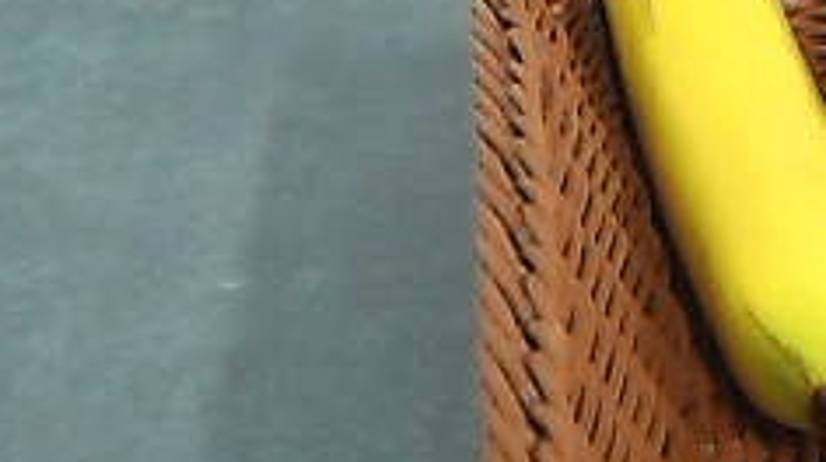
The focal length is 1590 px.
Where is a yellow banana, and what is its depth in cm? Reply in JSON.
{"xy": [775, 225], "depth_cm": 28.4}
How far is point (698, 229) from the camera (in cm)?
29.9
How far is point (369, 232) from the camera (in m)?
0.38
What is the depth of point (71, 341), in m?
0.35
